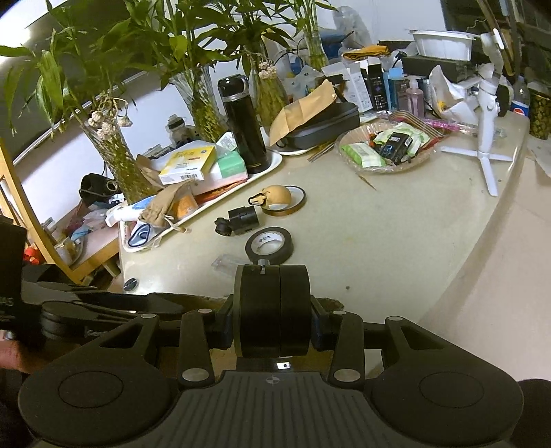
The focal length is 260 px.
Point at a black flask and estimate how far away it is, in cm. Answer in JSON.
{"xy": [243, 124], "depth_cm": 53.5}
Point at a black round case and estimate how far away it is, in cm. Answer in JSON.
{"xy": [272, 310], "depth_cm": 10.3}
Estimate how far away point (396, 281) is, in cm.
30.4
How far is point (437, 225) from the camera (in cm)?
34.8
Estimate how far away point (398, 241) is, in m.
0.349
